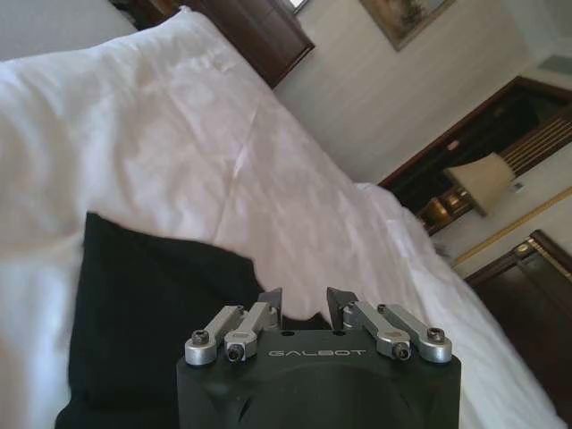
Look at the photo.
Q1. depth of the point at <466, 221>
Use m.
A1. Roughly 2.621 m from the viewpoint.

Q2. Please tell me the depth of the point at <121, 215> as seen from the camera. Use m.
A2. It's roughly 0.349 m from the lens.

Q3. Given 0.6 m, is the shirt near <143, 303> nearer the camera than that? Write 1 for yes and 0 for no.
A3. 1

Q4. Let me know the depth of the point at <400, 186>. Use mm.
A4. Roughly 3704 mm.

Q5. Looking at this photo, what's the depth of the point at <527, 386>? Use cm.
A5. The camera is 96.5 cm from the point at <527, 386>.

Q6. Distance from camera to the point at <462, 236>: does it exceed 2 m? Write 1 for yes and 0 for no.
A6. 1

